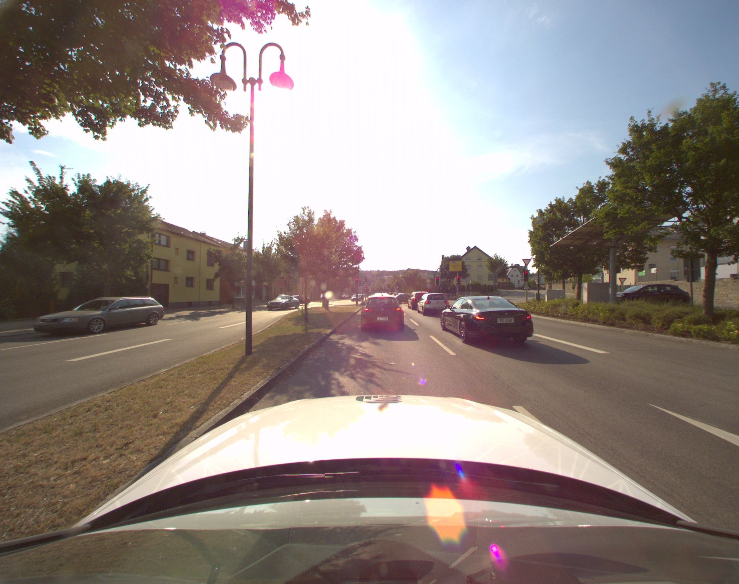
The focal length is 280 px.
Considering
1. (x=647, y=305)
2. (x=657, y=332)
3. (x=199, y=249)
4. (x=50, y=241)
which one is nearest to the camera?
(x=657, y=332)

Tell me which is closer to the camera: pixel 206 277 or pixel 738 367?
pixel 738 367

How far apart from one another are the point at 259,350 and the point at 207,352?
4.25 feet

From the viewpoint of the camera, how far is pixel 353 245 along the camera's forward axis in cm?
2347

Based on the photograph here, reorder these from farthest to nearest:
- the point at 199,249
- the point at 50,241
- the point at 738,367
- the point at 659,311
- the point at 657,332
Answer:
the point at 199,249, the point at 50,241, the point at 659,311, the point at 657,332, the point at 738,367

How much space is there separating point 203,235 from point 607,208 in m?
41.8

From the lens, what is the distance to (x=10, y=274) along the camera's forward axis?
1789cm

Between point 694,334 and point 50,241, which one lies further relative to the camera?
point 50,241

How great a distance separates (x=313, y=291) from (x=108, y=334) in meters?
66.3

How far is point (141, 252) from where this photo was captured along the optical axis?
17.4 meters

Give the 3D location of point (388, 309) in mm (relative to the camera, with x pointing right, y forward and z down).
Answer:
(542, 10725, 719)

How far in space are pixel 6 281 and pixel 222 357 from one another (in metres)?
23.5

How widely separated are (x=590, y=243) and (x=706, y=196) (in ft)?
25.6

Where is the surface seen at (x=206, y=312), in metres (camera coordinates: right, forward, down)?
(-14.65, 24.06, 1.88)

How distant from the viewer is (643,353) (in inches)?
255

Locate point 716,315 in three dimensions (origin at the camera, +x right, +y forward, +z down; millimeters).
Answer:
(11879, 9610, 860)

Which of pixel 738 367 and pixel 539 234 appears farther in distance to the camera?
pixel 539 234

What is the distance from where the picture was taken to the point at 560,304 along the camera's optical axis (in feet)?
61.4

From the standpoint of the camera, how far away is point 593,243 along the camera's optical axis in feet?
52.6

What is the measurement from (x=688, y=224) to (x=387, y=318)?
10594 millimetres

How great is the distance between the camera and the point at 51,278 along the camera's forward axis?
20951mm

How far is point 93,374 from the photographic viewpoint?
211 inches

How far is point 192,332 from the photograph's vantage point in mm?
11251
